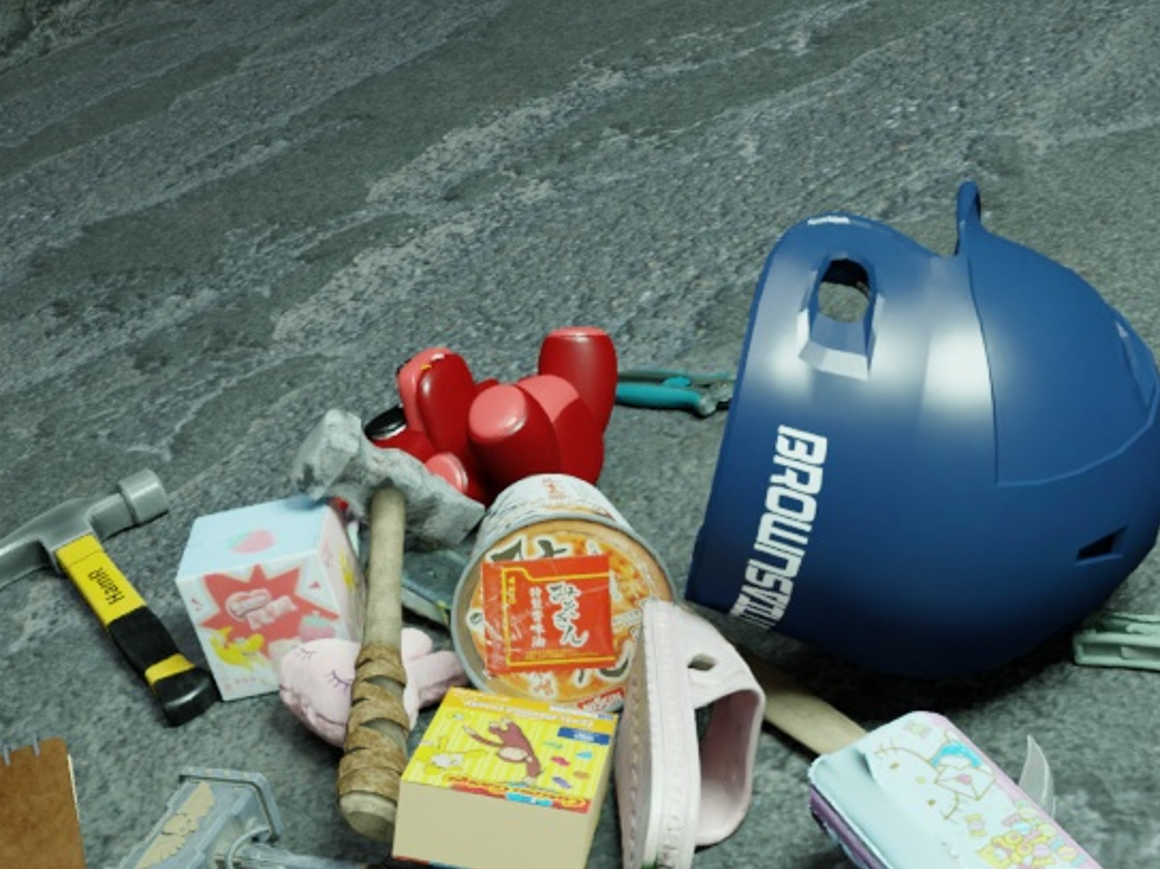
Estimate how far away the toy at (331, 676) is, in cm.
113.8
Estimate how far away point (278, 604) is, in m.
1.168
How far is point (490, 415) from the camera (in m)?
1.247
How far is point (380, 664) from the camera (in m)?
1.062
